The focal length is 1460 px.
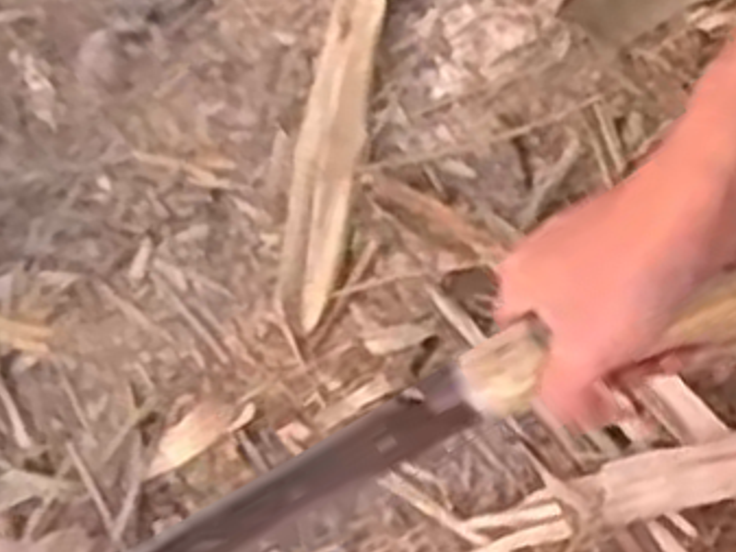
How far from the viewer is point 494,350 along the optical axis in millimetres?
600

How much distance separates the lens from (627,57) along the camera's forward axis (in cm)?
82.8

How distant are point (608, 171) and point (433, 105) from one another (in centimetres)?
12.5

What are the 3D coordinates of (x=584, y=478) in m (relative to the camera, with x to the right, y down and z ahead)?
(0.109, 0.103, 0.734)

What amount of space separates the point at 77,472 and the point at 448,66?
0.333m

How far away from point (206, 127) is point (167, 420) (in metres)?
0.195

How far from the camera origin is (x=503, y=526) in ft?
2.471

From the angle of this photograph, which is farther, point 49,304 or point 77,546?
point 49,304

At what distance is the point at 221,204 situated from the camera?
0.935m

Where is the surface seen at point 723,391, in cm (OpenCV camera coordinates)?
(18.6, 6.1, 74.8)

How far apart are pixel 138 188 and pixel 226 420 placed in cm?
19.0

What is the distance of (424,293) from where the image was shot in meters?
0.845

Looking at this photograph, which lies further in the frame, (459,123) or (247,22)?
(247,22)

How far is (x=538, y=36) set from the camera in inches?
34.45

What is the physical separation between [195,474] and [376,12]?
30.7cm

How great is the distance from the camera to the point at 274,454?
2.788 feet

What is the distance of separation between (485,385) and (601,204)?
0.321 feet

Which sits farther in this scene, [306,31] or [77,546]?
[306,31]

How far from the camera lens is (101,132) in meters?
1.015

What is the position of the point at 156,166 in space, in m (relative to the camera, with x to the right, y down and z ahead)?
(-0.137, -0.071, 0.978)

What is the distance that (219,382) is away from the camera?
2.898 feet
